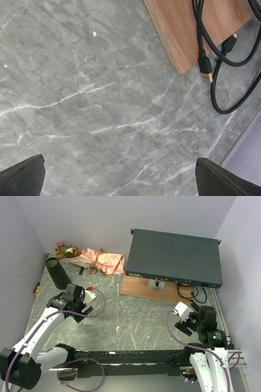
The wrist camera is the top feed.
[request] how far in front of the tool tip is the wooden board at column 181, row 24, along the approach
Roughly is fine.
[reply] About 19 cm
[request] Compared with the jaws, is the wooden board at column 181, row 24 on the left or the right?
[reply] Right
